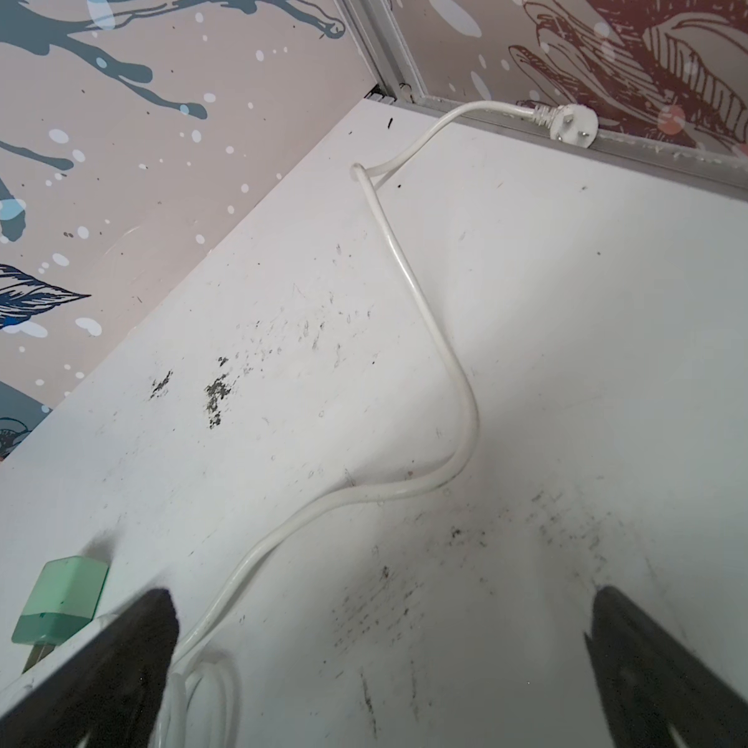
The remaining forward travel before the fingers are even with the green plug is 4.4 inches.
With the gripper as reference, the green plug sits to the left.
